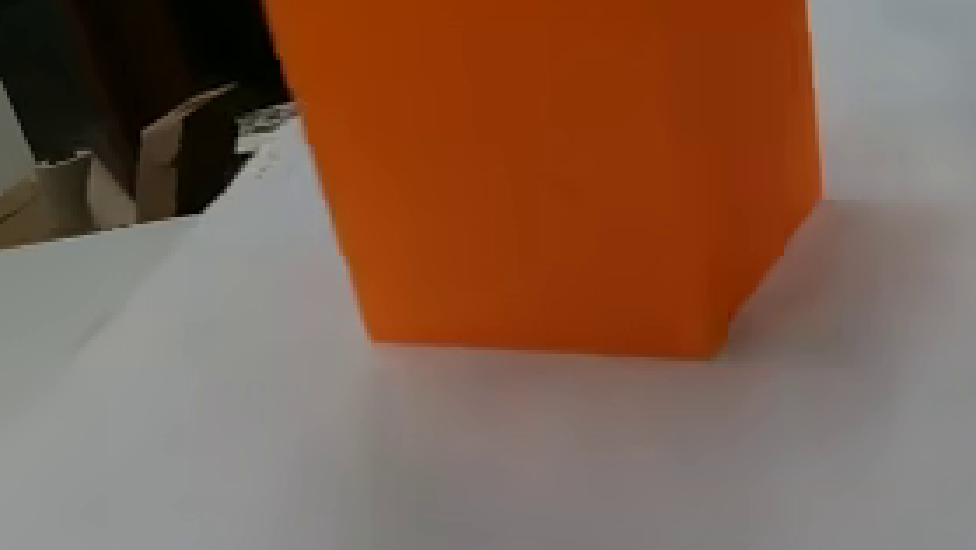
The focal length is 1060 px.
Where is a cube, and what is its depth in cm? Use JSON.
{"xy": [561, 131], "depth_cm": 11.0}
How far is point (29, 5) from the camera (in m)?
3.411
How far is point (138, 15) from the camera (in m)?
3.696
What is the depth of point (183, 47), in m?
3.753
